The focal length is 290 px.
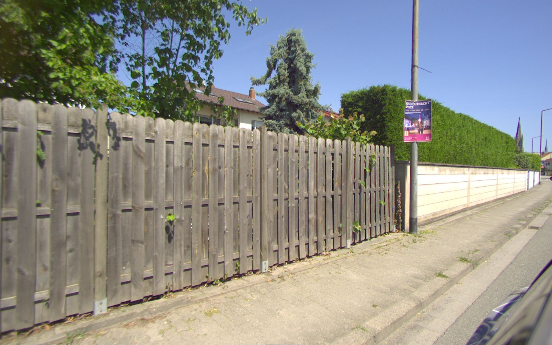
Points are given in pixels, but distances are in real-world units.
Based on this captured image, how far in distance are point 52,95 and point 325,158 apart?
1925 centimetres

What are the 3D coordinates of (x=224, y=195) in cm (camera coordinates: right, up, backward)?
(-58, -31, -349)

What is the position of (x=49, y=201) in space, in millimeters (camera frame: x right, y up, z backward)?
(-1904, -269, -2435)

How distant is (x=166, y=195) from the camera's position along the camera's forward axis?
3.10 meters

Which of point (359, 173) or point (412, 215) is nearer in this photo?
point (359, 173)

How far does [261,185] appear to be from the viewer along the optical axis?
3828 millimetres

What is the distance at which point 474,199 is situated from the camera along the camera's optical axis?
10422mm

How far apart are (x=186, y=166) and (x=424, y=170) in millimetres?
6148

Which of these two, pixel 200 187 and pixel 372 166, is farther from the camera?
pixel 372 166

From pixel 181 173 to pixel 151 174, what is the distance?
1.00ft

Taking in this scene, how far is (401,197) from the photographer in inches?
250

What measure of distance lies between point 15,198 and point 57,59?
52.0 inches

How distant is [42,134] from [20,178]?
1.27 feet

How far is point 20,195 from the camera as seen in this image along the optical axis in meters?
2.30

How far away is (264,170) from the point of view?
3839mm

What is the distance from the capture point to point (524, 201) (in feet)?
43.4

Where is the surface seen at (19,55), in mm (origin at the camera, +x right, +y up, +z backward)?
(-2534, 1102, -2861)

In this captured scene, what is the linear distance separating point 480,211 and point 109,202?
1095 cm

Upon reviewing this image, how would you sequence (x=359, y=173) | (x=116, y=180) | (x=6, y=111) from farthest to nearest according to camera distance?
(x=359, y=173), (x=116, y=180), (x=6, y=111)

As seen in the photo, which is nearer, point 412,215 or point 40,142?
point 40,142

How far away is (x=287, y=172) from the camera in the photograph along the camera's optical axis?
4.17 metres

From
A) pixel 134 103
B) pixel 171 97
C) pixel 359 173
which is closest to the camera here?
pixel 134 103

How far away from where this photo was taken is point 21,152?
229cm
